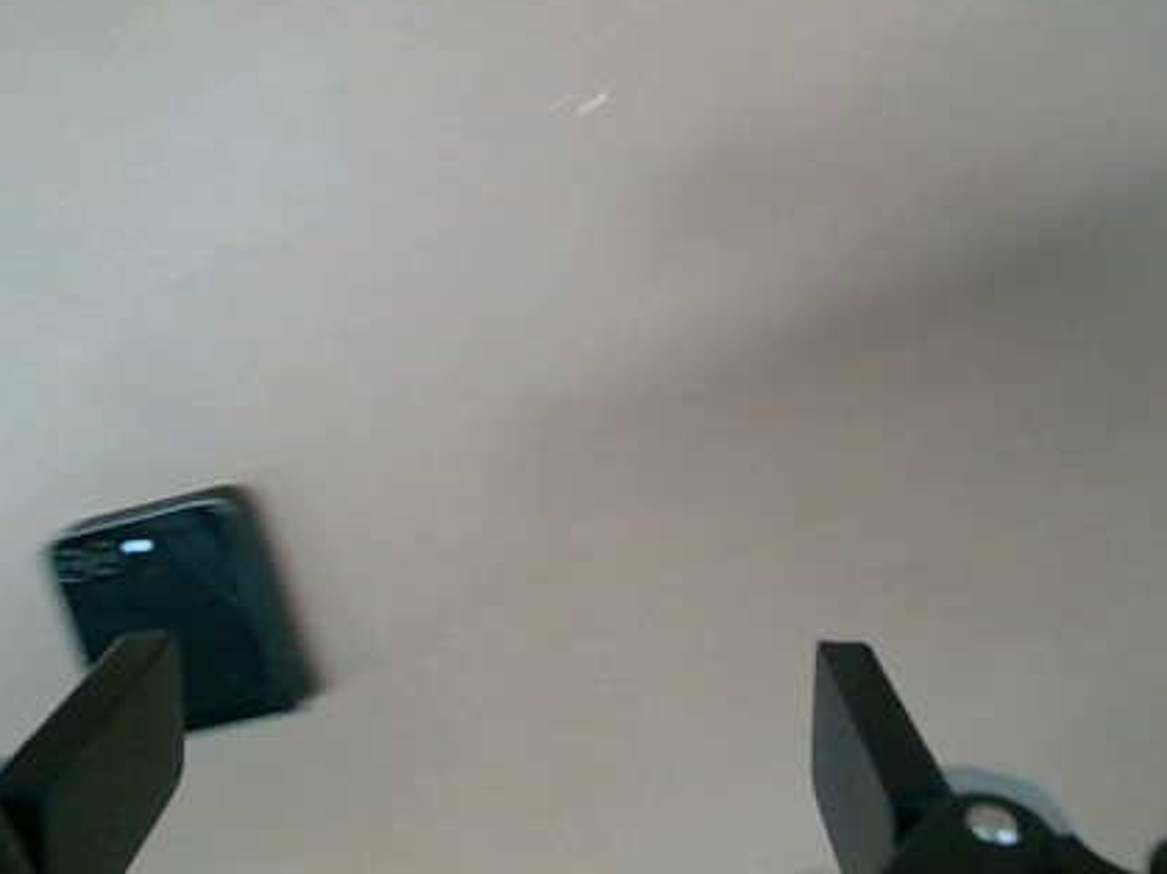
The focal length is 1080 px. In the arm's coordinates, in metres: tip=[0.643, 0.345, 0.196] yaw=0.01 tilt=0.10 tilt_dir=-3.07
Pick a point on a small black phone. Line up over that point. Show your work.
Small black phone: pixel (185, 566)
Spot straight below the gripper: (597, 381)
Offset right in the picture ≈ -0.144 m
Offset up in the picture ≈ -0.064 m
Picture right, in the arm's axes = (cos(yaw), sin(yaw)) = (cos(0.01), sin(0.01)) = (1.000, 0.010)
Picture up, in the arm's axes = (-sin(yaw), cos(yaw)) = (-0.010, 1.000)
Move = offset right × picture right + offset up × picture up = -0.144 × (1.000, 0.010) + (-0.064) × (-0.010, 1.000) = (-0.143, -0.065) m
Goal = tip + move = (0.643, 0.345) + (-0.143, -0.065) = (0.500, 0.280) m
Length of the move = √((-0.143)² + (-0.065)²) = 0.157 m
Already lined up (within 0.02 m)? 0.157 ≥ 0.02, so no
